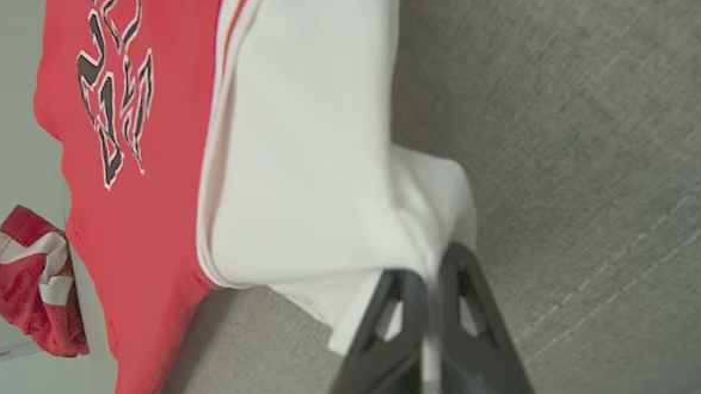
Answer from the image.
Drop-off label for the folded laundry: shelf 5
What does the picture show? A dark gripper pinches white fabric beside a red garment with dark, white-edged lettering, on a grey fabric surface, with another red and white cloth off to the side.
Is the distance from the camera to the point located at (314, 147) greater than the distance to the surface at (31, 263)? no
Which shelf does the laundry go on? The laundry goes on shelf 5.
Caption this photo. A gripper handling red and white fabric on a grey surface.
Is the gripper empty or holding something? The gripper is holding something.
